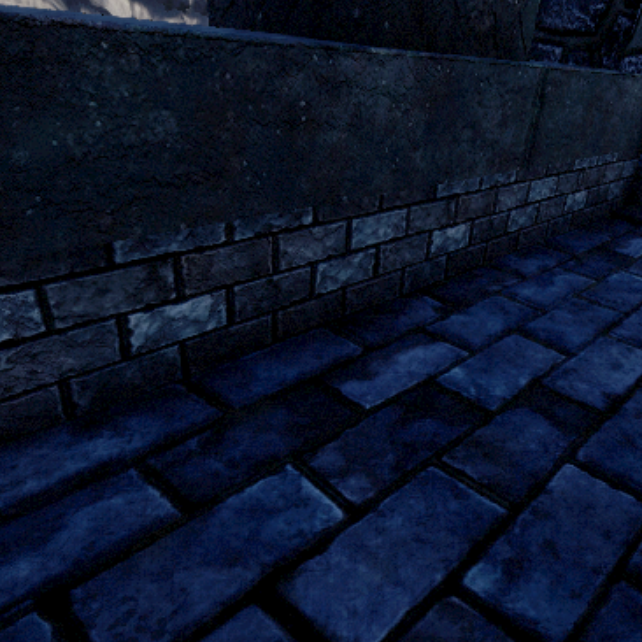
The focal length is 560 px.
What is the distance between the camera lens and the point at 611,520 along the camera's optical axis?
55.8 inches

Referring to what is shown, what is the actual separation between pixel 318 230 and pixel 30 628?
4.86ft

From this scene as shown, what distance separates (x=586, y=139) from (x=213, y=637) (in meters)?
3.54

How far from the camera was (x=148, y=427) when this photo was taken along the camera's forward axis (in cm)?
174

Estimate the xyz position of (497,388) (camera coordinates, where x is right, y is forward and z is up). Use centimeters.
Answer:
(65, 198, -25)

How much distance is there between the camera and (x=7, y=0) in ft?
241

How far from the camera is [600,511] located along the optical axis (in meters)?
1.45

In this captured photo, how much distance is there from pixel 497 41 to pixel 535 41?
96.9 inches

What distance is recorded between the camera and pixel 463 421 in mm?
1833

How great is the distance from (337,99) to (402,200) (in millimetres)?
598

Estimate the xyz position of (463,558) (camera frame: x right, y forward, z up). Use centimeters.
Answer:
(36, 133, -59)

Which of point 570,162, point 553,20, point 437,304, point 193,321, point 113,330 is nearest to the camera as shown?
point 113,330

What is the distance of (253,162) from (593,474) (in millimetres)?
1437

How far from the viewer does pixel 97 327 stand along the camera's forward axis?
1.72 meters

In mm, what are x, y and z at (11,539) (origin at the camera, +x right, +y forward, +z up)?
(-687, 1370, -497)

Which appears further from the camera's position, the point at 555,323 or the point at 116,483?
the point at 555,323

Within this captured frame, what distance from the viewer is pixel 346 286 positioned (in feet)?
7.86

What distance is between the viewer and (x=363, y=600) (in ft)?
4.00

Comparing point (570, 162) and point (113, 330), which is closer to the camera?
point (113, 330)

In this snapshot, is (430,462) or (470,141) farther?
(470,141)

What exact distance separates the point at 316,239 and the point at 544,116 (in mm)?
1716

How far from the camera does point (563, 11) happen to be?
467 centimetres

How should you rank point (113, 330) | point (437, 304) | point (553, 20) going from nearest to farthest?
1. point (113, 330)
2. point (437, 304)
3. point (553, 20)
